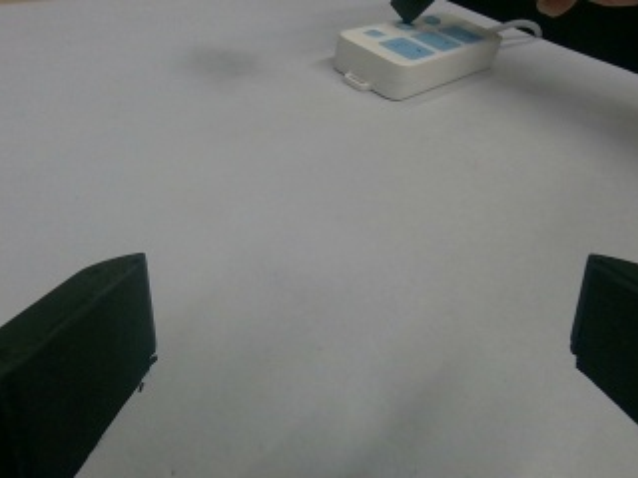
<question>Need the camera-distance difference: point x=599, y=104 minus point x=140, y=184. (Unit: centimeters) A rough figure will do.</question>
<answer>17cm</answer>
<question>From this vantage point, how far off is point x=629, y=196 in centimeters? A rough figure will do.</question>
<answer>28cm</answer>
<question>How far is point x=599, y=104 away from point x=36, y=90 in centimeters? A rough figure will do.</question>
<answer>45cm</answer>
<question>Give the depth of point x=349, y=68 relative to the camera. (Unit: centimeters) A rough figure will do.</question>
<answer>34cm</answer>
<question>Please estimate how far point x=349, y=68 lies from point x=140, y=184. (Unit: centimeters) A rough figure will do.</question>
<answer>20cm</answer>
